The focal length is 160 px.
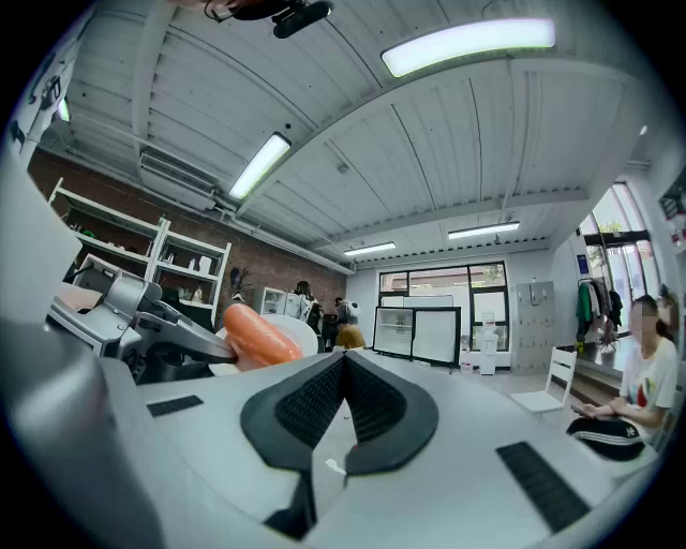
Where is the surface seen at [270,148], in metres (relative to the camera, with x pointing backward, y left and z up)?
(-1.164, 0.676, 1.123)

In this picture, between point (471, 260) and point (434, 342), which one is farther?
point (471, 260)

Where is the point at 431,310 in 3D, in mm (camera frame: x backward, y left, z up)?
(-1201, -693, -303)

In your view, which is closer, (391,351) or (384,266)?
(391,351)

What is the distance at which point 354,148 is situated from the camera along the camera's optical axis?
4.940 ft

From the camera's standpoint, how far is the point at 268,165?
134.8 cm

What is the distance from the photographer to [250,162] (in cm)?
129.1

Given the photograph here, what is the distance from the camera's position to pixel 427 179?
1.78m

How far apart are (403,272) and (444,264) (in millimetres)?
1169

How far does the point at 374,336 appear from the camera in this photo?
1513 mm

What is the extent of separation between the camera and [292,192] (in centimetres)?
228.3

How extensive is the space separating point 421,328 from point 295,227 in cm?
313.0

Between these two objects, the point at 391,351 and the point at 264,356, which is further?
the point at 391,351

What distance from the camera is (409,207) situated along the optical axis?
2370 millimetres

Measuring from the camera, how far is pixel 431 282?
4084mm

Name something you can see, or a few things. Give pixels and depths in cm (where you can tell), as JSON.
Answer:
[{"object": "plate", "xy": [298, 327]}, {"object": "food", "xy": [259, 336], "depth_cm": 15.9}]

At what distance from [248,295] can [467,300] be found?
4948 millimetres

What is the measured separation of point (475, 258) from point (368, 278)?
10.026ft
